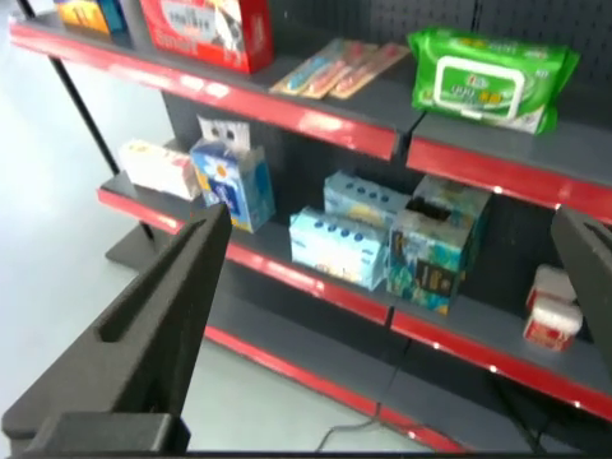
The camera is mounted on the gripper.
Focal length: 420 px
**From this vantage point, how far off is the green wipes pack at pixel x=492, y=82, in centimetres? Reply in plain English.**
The green wipes pack at pixel x=492, y=82 is at a depth of 53.9 centimetres.

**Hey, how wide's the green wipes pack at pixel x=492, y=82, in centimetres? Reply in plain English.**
The green wipes pack at pixel x=492, y=82 is approximately 10.2 centimetres in width.

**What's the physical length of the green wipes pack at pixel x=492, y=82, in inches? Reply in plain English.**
In real life, the green wipes pack at pixel x=492, y=82 is about 7.4 inches long.

